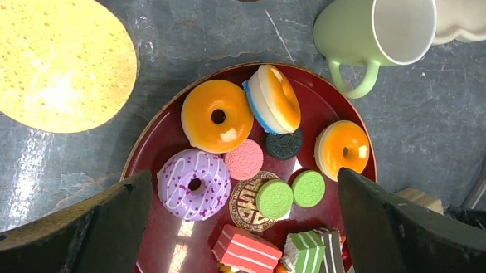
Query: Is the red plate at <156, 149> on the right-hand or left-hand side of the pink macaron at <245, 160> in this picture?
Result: left
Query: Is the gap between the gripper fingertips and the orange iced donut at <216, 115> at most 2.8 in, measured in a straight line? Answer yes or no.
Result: no
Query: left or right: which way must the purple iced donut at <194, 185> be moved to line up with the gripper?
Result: right
